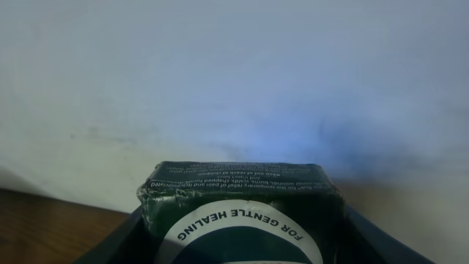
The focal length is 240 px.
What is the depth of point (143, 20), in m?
0.141
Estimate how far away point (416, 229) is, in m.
0.186
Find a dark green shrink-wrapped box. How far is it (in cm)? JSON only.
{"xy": [233, 213], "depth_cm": 7.2}
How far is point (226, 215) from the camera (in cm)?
7.2
